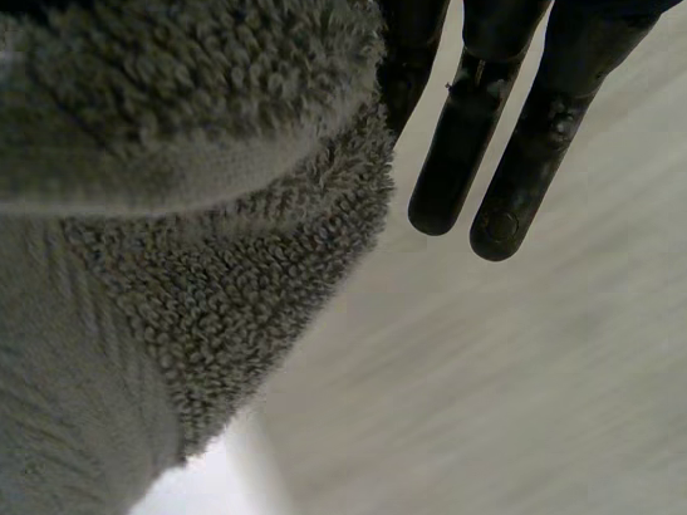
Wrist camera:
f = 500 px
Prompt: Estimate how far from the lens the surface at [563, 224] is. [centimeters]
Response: 52.3 cm.

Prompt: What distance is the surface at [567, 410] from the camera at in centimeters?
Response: 47.1 cm.

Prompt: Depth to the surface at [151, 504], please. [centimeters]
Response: 43.3 cm.

